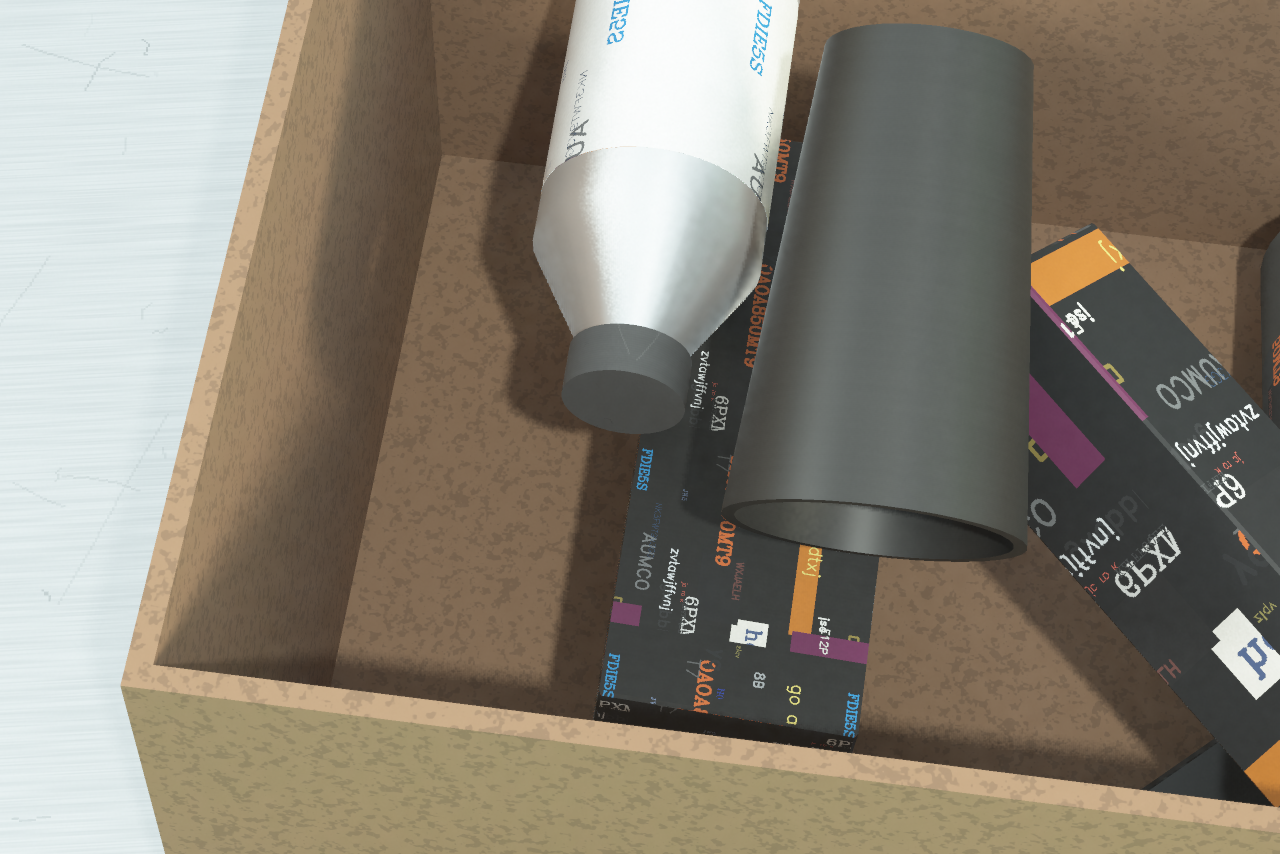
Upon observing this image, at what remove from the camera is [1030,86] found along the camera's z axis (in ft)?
2.581

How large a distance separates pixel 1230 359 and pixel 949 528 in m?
0.224

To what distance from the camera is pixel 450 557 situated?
0.962 meters

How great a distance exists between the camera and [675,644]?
2.724ft

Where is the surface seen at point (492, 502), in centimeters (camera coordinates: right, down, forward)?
(-4.1, 2.1, 97.2)

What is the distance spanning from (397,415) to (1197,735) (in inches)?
9.48

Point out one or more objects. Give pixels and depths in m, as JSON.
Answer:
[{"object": "cup", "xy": [899, 309], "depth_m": 0.755}]

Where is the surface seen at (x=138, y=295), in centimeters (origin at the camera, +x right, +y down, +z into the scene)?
(-14.6, -3.8, 101.2)

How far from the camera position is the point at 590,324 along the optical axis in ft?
2.740

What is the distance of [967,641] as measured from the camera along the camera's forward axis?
94.9 cm

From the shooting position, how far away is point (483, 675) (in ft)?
3.094

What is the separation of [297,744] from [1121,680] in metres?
0.308

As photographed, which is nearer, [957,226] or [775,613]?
[957,226]

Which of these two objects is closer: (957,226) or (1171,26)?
(957,226)

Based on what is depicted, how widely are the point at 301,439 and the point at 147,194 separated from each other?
20.8 cm

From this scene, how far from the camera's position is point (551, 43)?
0.982 meters

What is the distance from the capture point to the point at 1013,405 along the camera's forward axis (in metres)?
0.764

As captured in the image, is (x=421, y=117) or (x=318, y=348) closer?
(x=318, y=348)
